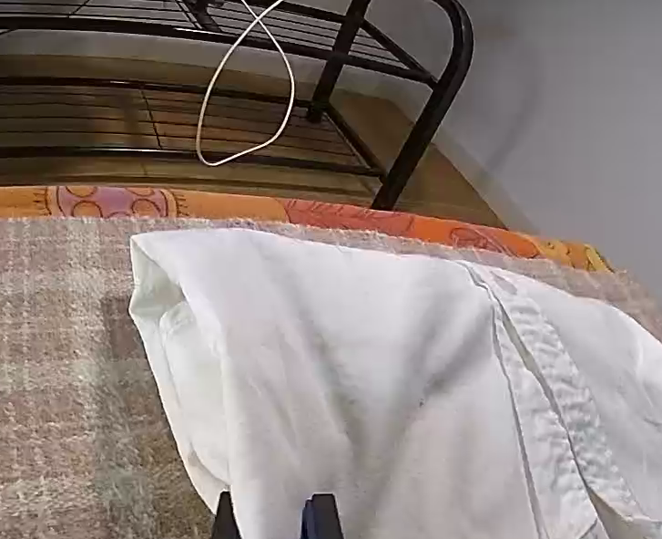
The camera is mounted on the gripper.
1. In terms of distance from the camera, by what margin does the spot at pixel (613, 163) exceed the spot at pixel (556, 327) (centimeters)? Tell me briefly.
Close to 68 cm.
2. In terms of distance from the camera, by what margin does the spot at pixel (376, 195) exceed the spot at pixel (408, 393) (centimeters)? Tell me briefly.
Close to 80 cm.
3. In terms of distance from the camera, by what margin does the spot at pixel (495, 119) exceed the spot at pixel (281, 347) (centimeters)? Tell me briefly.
Close to 99 cm.
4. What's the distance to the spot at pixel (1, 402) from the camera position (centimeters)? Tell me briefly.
Depth: 13 cm.
